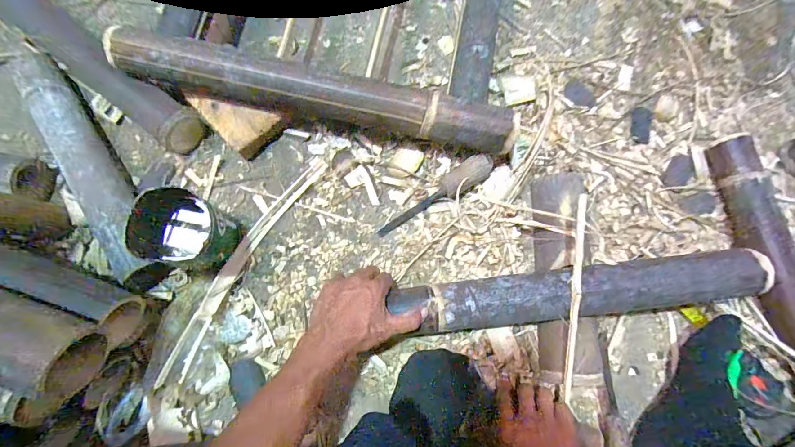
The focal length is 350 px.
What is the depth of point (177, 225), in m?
0.438
